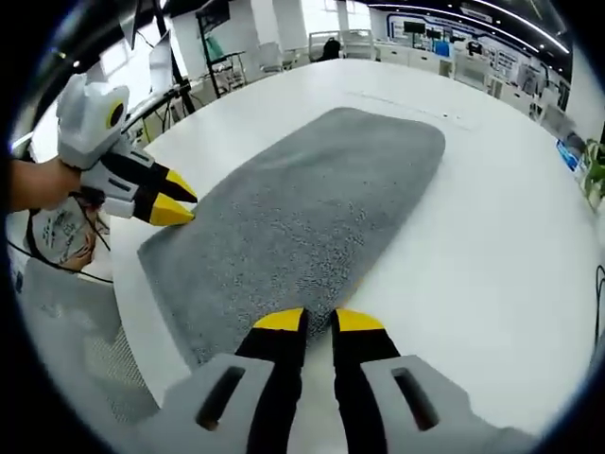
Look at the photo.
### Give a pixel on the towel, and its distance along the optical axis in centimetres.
(302, 199), 17.0 centimeters

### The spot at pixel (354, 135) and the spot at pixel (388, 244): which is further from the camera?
the spot at pixel (354, 135)

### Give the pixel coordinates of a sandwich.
I don't see the sandwich anywhere in the frame.

